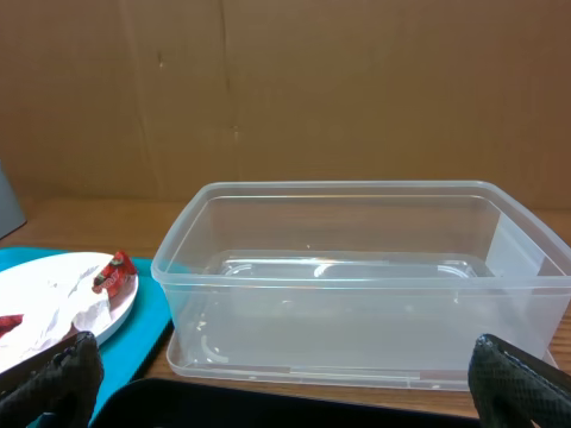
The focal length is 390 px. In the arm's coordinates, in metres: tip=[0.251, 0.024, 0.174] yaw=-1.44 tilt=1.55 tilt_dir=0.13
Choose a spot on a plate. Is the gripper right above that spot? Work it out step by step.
Plate: at (2, 296)
Going straight down, the gripper lands: below the picture
Error right in the picture ~ -0.308 m
Error up in the picture ~ 0.259 m
Picture right, in the arm's axes = (cos(yaw), sin(yaw)) = (cos(-1.44), sin(-1.44)) = (0.130, -0.991)
Picture up, in the arm's axes = (-sin(yaw), cos(yaw)) = (0.991, 0.130)
Move = error right * picture right + error up * picture up = -0.308 * (0.130, -0.991) + 0.259 * (0.991, 0.130) = (0.217, 0.339) m
New position = tip + move = (0.251, 0.024) + (0.217, 0.339) = (0.468, 0.363) m
Distance to move = sqrt(0.217**2 + 0.339**2) = 0.403 m
Lined up (within 0.02 m)? 0.403 >= 0.02, so no
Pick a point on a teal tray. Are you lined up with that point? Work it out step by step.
Teal tray: at (126, 348)
Going straight down, the gripper lands: below the picture
Error right in the picture ~ -0.149 m
Error up in the picture ~ 0.192 m
Picture right, in the arm's axes = (cos(yaw), sin(yaw)) = (cos(-1.44), sin(-1.44)) = (0.130, -0.991)
Picture up, in the arm's axes = (-sin(yaw), cos(yaw)) = (0.991, 0.130)
Move = error right * picture right + error up * picture up = -0.149 * (0.130, -0.991) + 0.192 * (0.991, 0.130) = (0.171, 0.173) m
New position = tip + move = (0.251, 0.024) + (0.171, 0.173) = (0.422, 0.197) m
Distance to move = sqrt(0.171**2 + 0.173**2) = 0.243 m
Lined up (within 0.02 m)? 0.243 >= 0.02, so no
